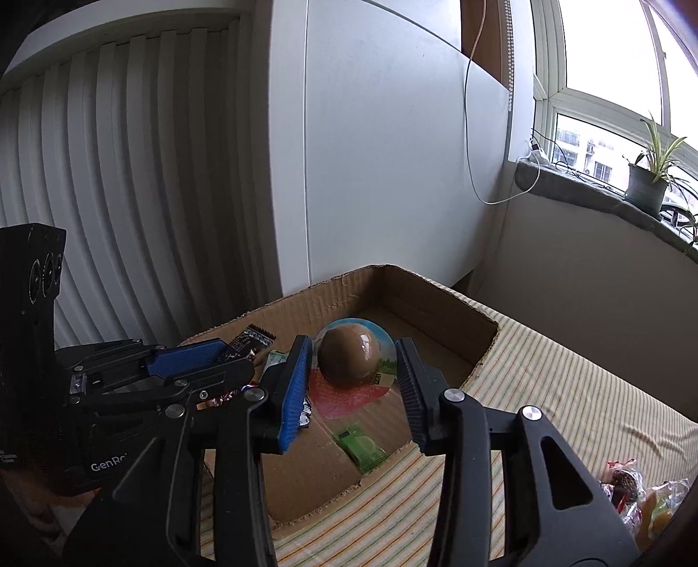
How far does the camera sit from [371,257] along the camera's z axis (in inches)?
14.09

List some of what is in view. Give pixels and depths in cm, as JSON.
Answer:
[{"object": "brown dome", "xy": [349, 356], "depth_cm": 9.9}, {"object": "green packet", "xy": [361, 446], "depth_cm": 18.0}, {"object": "white ribbed wall", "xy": [131, 196], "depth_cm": 22.7}, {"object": "striped cloth", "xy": [566, 393], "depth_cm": 20.3}]

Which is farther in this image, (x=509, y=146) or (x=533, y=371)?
(x=509, y=146)

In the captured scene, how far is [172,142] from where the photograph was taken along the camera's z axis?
0.234 m

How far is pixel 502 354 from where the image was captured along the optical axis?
0.265 m

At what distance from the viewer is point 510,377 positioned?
0.237 m

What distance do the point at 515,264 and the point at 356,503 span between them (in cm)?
71.9

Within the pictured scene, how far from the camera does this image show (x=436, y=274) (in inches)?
21.29

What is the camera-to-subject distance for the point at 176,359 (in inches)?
5.12

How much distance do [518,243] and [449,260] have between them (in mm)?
261

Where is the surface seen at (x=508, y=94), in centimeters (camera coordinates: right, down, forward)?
(40.6, -46.4, 48.2)

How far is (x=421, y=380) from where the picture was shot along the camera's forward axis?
0.083 metres

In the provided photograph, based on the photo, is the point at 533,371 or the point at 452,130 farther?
the point at 452,130

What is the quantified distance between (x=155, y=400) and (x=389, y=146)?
0.325 metres

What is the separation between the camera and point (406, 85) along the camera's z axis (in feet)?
0.880

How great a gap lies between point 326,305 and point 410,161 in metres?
0.220

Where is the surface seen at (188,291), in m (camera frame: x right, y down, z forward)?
(-0.226, 0.021, 0.326)

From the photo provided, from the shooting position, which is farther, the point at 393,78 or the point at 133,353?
the point at 393,78
